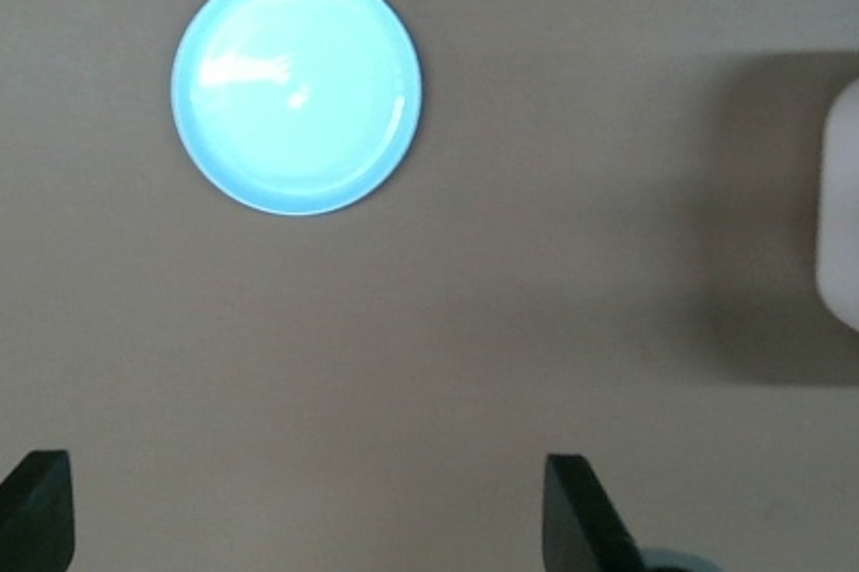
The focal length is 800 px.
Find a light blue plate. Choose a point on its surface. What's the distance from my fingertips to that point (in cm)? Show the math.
Where the fingertips would meet: pixel (307, 499), depth ≈ 16.4 cm
Light blue plate: pixel (298, 65), depth ≈ 60.6 cm
Ahead = object depth - fingertip depth = 60.6 - 16.4 = 44.2 cm
Right of the fingertips ≈ -3.4 cm
Down from the fingertips ≈ -16.2 cm
Distance = sqrt(ahead^2 + right^2 + down^2) = sqrt(44.2^2 + (-3.4)^2 + (-16.2)^2) = 47.2 cm
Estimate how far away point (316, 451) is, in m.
0.64
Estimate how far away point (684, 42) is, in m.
0.60
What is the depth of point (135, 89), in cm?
62.0
